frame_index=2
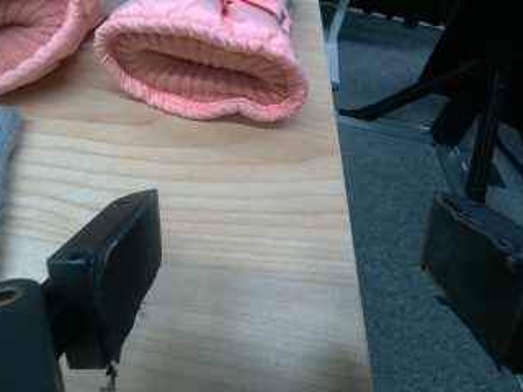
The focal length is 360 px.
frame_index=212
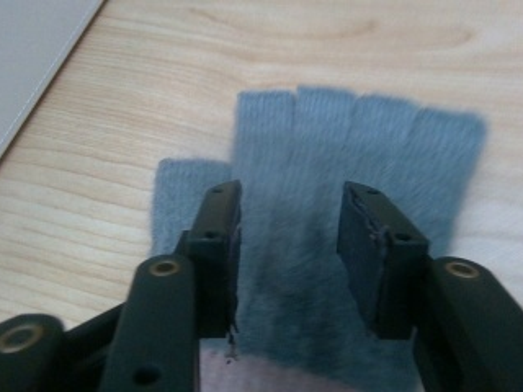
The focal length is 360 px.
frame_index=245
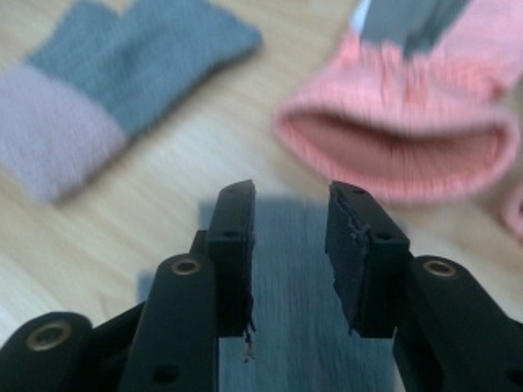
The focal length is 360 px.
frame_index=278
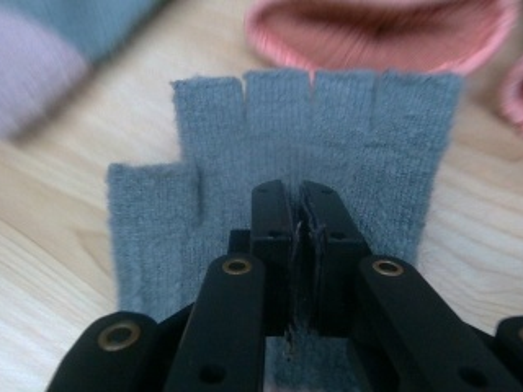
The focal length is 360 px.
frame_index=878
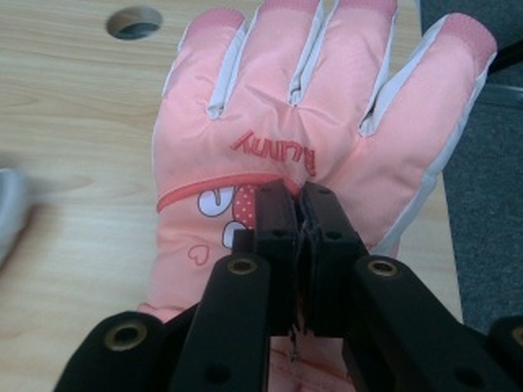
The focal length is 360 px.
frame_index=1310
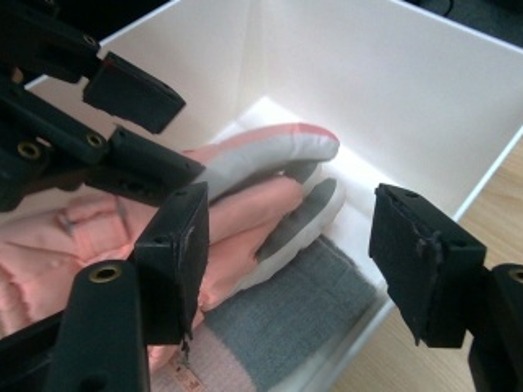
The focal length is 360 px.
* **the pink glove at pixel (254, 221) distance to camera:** 19.6 centimetres
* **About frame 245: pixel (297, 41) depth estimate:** 22.5 centimetres
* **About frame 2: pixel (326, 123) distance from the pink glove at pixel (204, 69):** 7.3 centimetres
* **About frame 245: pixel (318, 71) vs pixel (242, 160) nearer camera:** pixel (242, 160)
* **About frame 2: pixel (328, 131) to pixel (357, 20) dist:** 199.5 centimetres
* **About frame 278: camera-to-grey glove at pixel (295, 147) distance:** 11.9 centimetres
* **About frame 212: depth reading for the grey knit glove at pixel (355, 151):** 12.1 centimetres
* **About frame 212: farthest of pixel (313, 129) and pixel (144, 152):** pixel (144, 152)
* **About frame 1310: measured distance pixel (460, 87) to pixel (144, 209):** 19.7 centimetres
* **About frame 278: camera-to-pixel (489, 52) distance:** 13.4 centimetres
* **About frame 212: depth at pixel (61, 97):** 17.5 centimetres
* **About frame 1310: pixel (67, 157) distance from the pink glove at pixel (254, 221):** 11.0 centimetres
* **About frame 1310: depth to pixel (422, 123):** 25.2 centimetres
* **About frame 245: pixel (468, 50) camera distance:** 16.8 centimetres
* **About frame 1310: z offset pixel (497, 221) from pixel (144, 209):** 12.9 centimetres
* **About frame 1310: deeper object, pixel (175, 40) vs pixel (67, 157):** pixel (175, 40)
